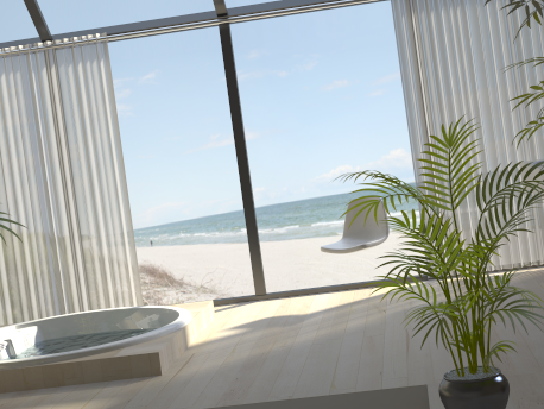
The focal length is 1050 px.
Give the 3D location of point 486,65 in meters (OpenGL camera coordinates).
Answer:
(1.52, 0.98, -7.38)

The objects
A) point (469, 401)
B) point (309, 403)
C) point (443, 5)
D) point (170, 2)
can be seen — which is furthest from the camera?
point (170, 2)

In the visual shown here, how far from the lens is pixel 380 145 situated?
1781 cm

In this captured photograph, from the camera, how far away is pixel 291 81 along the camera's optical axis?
17.9 metres

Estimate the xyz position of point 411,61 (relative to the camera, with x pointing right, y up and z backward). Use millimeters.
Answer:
(997, 1023, -7454)

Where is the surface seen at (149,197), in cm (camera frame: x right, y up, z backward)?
(-206, 12, -1771)

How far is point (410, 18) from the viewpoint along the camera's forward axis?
7.38 metres

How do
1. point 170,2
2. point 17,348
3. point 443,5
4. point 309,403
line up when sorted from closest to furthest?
1. point 309,403
2. point 17,348
3. point 443,5
4. point 170,2

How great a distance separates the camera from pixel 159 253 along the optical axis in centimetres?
1779

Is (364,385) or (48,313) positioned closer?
(364,385)

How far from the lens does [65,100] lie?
7741 millimetres

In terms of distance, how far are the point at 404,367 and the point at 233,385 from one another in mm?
835

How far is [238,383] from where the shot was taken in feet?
17.1

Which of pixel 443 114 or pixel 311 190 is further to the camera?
pixel 311 190

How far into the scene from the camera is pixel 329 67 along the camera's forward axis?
17804 millimetres

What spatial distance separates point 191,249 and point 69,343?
10.9 metres

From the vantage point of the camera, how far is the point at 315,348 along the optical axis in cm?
578

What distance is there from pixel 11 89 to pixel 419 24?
3032 millimetres

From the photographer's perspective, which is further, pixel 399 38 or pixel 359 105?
pixel 359 105

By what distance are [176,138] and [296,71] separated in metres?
2.33

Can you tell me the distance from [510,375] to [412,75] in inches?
129

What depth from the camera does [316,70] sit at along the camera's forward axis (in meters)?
17.8

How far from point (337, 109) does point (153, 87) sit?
10.3 ft
